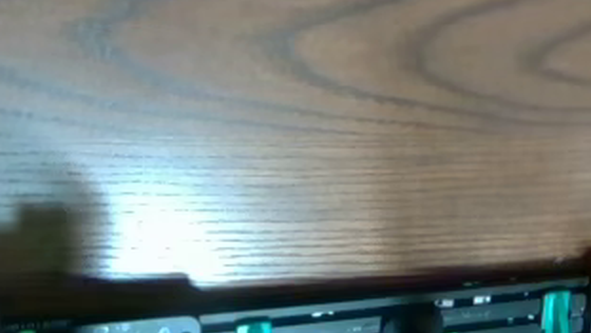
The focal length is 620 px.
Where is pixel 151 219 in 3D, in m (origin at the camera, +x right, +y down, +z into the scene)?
(-0.090, 0.033, 0.390)

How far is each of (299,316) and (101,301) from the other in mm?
127

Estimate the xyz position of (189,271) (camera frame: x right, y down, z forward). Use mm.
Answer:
(-69, 67, 405)

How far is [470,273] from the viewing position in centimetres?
46.7

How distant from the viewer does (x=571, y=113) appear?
0.459 meters

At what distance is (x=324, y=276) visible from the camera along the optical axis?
0.433 metres

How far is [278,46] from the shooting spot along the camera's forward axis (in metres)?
0.385

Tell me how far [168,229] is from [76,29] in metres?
0.134

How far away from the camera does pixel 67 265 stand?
0.382m

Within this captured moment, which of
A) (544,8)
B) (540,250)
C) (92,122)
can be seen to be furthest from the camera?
(540,250)

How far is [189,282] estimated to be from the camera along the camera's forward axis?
1.333 ft

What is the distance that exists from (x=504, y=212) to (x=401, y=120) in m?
0.114

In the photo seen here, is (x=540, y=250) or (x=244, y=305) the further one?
(x=540, y=250)

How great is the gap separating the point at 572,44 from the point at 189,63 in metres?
0.279

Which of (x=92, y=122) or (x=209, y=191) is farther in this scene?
(x=209, y=191)

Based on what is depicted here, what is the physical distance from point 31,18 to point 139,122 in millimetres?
84

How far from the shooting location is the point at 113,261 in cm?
38.9

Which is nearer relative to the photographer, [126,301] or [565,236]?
[126,301]

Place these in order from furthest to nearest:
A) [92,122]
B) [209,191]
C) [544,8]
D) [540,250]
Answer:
[540,250] → [544,8] → [209,191] → [92,122]

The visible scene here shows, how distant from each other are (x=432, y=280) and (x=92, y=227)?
0.242 m

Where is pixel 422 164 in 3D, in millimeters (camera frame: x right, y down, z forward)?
(89, -2, 434)

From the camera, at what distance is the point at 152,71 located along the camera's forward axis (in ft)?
1.207

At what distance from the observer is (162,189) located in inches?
15.23
